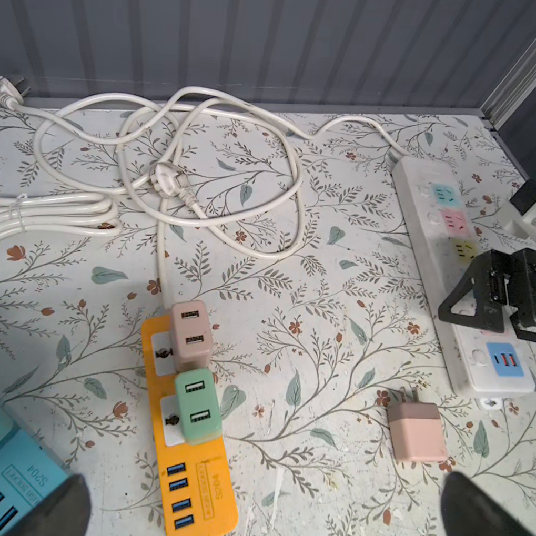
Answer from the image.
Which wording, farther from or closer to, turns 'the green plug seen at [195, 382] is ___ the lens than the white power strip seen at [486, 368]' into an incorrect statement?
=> Farther from.
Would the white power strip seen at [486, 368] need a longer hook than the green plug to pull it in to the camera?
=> Yes.
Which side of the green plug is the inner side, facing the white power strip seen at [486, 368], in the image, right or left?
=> Right.
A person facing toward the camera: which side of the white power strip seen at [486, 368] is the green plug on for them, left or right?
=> Right.
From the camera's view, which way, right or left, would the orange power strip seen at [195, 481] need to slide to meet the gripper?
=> Right.
